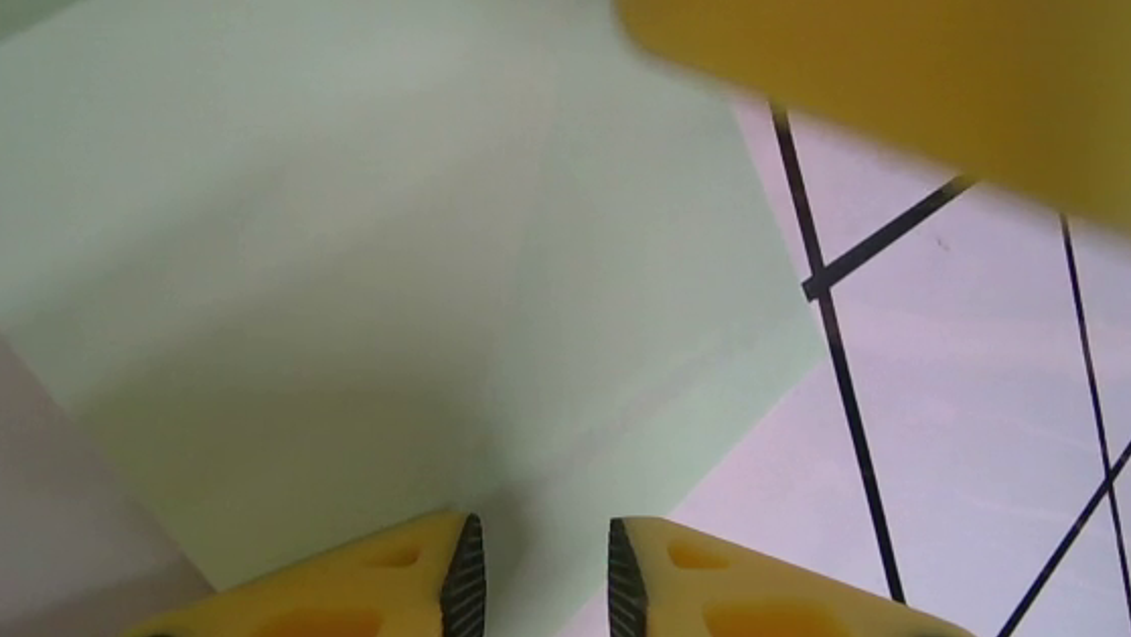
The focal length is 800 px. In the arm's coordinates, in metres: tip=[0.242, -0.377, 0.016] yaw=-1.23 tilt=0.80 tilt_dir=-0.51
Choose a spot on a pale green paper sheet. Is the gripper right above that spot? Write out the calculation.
Pale green paper sheet: pixel (337, 209)
Going straight down, the gripper lands at: (506, 535)
Error right in the picture: about -0.023 m
Error up in the picture: about 0.039 m
Picture right, in the arm's axes = (cos(yaw), sin(yaw)) = (cos(-1.23), sin(-1.23)) = (0.334, -0.942)
Picture up, in the arm's axes = (-sin(yaw), cos(yaw)) = (0.942, 0.334)
Move = error right * picture right + error up * picture up = -0.023 * (0.334, -0.942) + 0.039 * (0.942, 0.334) = (0.029, 0.035) m
New position = tip + move = (0.242, -0.377) + (0.029, 0.035) = (0.271, -0.342) m
Length of the move = sqrt(0.029^2 + 0.035^2) = 0.045 m
Lined up (within 0.02 m)? 0.045 >= 0.02, so no
